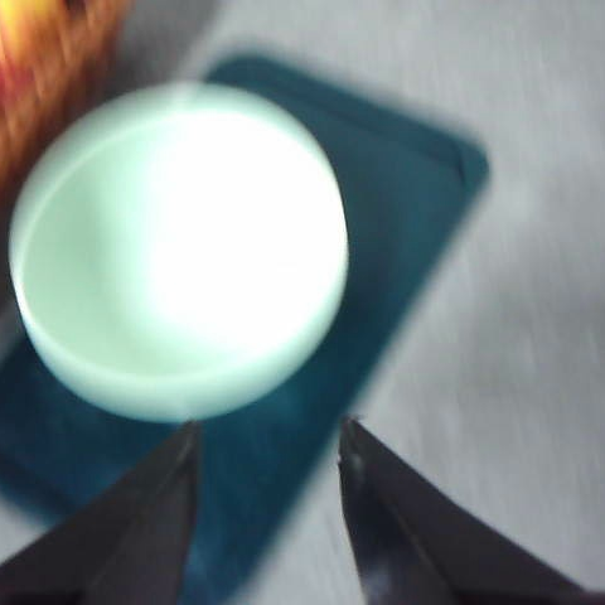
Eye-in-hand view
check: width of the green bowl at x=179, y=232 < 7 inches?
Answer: Yes.
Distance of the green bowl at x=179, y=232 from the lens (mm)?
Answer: Approx. 264 millimetres.
